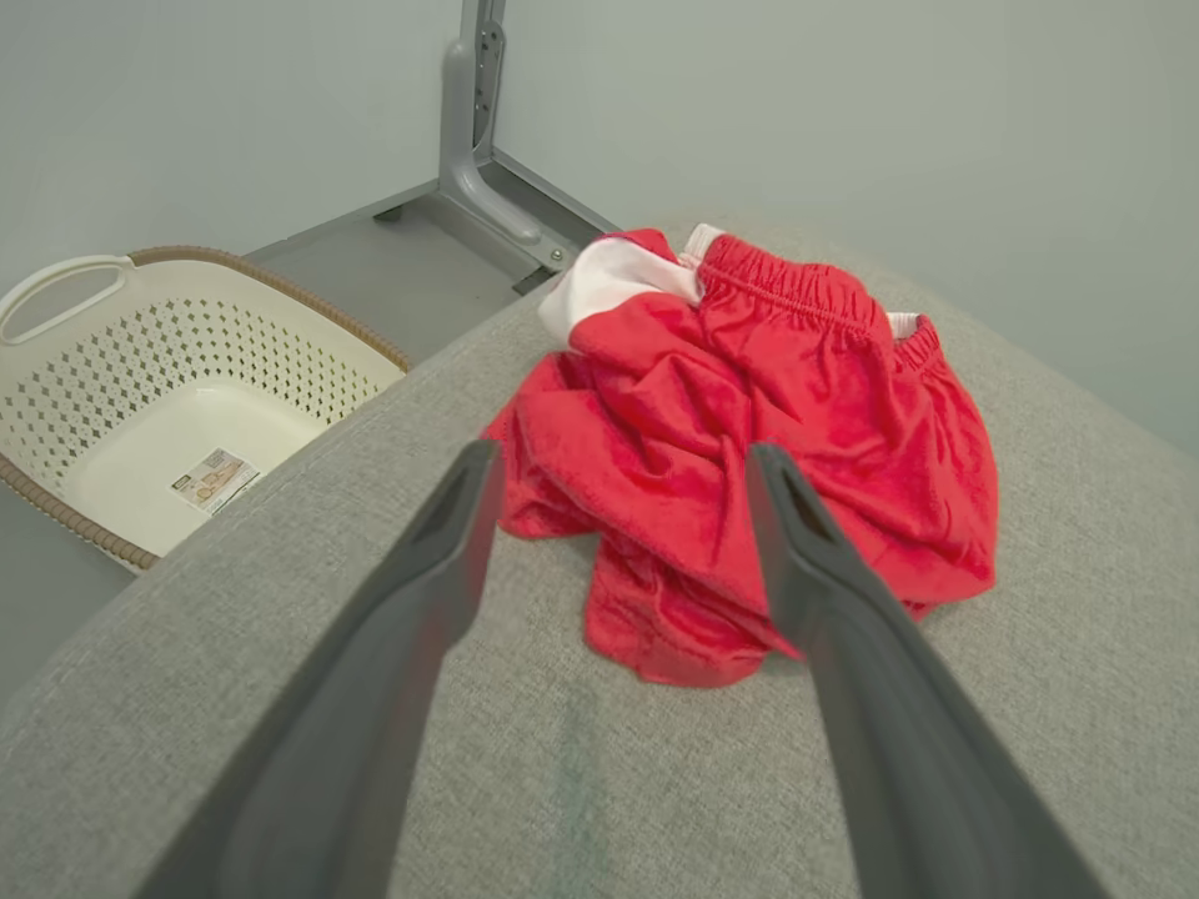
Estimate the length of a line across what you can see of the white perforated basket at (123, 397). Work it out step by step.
Physical size ≈ 24.6 cm
Endpoints: (9, 485), (279, 277)
Size in the image = √((279 - 9)² + (485 - 277)²) = 341 px
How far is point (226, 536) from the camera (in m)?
0.196
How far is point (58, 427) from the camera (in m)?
0.494
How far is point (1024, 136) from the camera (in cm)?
53.6
